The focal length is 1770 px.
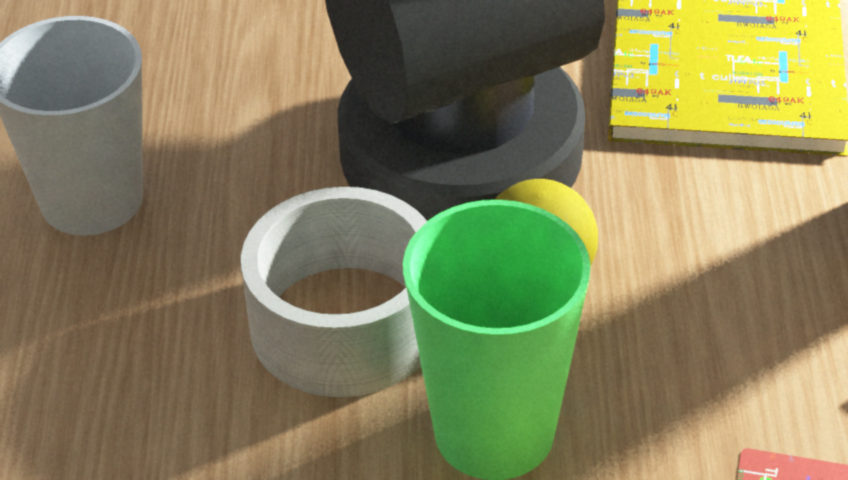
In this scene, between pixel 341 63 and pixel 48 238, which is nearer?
pixel 48 238

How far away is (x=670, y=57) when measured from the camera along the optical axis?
38.30 inches

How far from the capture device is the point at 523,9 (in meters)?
0.823

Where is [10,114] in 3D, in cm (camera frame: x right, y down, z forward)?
(-19.6, -5.9, 83.7)

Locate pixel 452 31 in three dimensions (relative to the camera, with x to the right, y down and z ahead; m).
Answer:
(0.013, -0.096, 0.812)

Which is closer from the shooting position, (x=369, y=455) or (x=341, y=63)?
(x=369, y=455)

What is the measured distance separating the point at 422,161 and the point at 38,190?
192 mm

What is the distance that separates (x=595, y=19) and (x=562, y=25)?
0.059 feet

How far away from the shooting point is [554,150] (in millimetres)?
886

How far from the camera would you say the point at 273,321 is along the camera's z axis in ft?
2.621

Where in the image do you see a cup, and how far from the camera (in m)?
(80, 144), 0.846 m

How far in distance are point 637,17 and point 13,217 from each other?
0.362 meters

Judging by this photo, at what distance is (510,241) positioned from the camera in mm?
763

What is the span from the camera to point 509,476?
0.783m

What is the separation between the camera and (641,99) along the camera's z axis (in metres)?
0.948

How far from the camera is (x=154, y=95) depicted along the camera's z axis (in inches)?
38.45

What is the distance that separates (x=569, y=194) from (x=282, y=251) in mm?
140
